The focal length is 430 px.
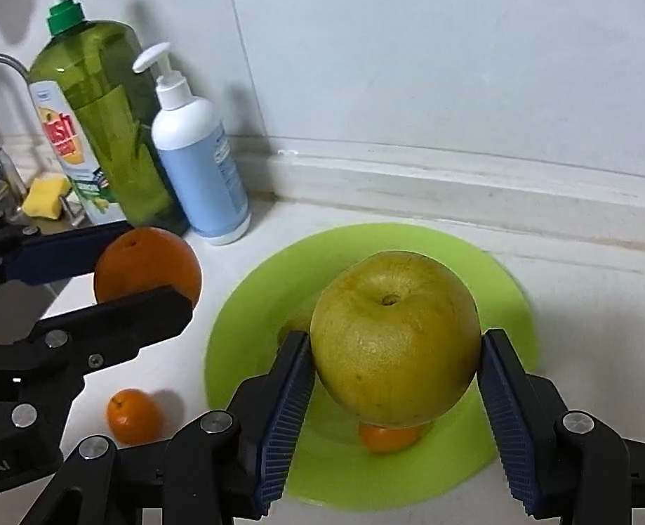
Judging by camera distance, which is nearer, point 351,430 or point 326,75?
point 351,430

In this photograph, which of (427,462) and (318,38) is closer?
(427,462)

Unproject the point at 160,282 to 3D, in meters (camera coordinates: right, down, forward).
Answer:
(-0.056, 0.008, 0.140)

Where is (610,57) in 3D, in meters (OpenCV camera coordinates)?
(0.189, -0.136, 0.217)

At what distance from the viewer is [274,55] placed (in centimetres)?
33.3

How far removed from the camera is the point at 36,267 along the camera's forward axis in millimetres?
141

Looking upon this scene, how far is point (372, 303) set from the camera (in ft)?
0.354

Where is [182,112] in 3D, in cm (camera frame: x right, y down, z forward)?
(-11.4, -11.4, 31.6)

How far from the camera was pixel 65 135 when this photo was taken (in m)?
0.316

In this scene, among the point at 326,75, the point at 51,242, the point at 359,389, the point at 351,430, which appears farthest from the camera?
the point at 326,75

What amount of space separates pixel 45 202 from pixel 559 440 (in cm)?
66.1

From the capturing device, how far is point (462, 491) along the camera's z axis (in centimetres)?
21.4

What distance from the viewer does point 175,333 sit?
0.454 feet

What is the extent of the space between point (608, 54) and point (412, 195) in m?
0.200

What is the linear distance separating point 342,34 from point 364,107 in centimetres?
6.4

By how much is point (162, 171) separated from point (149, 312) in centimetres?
28.1

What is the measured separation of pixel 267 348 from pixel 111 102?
0.755 feet

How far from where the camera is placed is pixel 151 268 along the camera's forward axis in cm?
14.0

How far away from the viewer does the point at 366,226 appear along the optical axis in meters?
0.349

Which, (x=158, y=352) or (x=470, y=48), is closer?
(x=470, y=48)

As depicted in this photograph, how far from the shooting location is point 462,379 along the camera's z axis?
0.104 meters

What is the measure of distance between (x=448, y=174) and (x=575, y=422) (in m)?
0.296

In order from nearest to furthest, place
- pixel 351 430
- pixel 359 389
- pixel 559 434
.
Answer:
pixel 559 434, pixel 359 389, pixel 351 430
